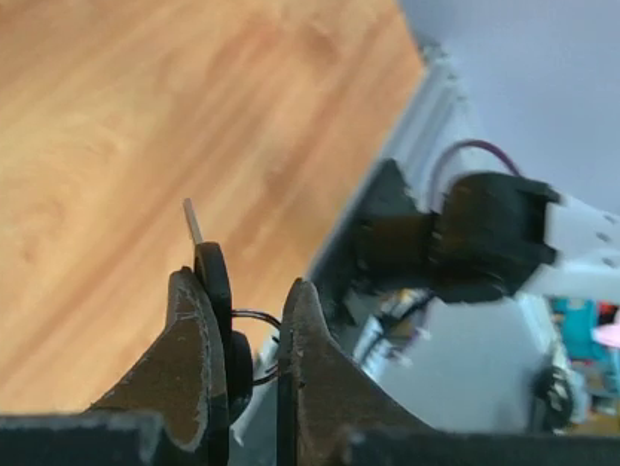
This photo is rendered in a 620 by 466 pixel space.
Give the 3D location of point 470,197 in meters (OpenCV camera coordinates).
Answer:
(0.113, -0.026, 0.466)

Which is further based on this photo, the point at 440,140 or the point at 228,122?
the point at 440,140

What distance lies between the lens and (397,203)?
0.59 meters

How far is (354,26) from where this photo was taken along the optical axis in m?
0.58

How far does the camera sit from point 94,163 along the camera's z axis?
335 mm

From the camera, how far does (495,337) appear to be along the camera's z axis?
2.574ft

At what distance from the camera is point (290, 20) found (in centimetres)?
49.5

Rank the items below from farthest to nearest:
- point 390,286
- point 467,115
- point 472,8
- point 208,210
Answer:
point 467,115 → point 472,8 → point 390,286 → point 208,210

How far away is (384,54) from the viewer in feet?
2.03

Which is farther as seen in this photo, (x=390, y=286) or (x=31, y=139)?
(x=390, y=286)

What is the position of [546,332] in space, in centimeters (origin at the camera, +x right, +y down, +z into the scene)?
(33.6, 14.2, 94.7)

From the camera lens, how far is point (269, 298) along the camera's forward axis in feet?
0.41

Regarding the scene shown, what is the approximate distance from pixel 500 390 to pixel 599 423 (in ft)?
11.09

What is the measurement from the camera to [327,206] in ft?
1.69

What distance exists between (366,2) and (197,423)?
582 mm

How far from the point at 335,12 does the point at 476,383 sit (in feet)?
1.40

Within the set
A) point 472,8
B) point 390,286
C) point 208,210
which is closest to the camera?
point 208,210

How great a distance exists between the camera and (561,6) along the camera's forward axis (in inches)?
26.20

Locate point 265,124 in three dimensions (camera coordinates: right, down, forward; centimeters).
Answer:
(-3.2, -7.8, 45.8)

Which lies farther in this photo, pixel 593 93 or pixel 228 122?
pixel 593 93

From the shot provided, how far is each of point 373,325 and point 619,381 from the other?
12.129 ft

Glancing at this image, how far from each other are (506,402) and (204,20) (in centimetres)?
59.5

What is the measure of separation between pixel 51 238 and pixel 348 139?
0.983 feet
